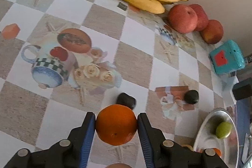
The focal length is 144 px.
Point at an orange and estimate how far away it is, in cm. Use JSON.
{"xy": [116, 124], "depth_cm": 10.9}
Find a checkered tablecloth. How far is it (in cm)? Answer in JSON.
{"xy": [23, 100], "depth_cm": 14.8}
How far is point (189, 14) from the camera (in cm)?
27.2
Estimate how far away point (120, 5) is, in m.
0.264
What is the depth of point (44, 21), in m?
0.192
